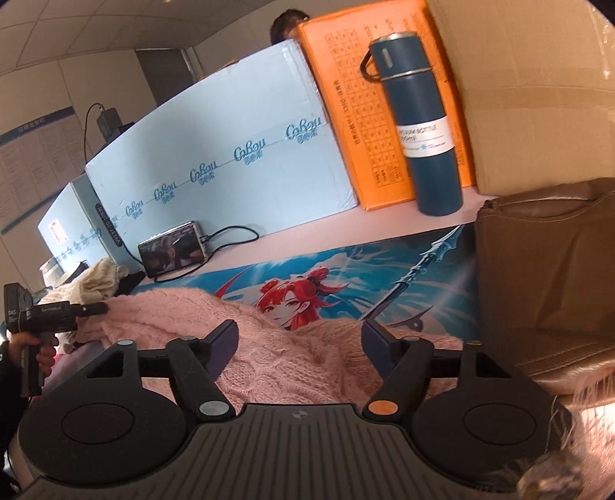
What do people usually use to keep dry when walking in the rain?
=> An umbrella or raincoat
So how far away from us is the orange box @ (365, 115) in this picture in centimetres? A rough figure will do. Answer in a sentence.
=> The orange box @ (365, 115) appears at a camera distance of 34 cm.
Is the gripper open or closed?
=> The gripper is open, with a gap between its two black jaws.
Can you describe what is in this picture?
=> A black gripper is in front of a crumpled cloth on a printed mat, with boxes, a tall flask and a small dark-screened device behind it.
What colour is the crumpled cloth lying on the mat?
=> Pale pink
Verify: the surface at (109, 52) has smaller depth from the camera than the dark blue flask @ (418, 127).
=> No
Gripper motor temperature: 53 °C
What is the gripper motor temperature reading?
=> 53 °C
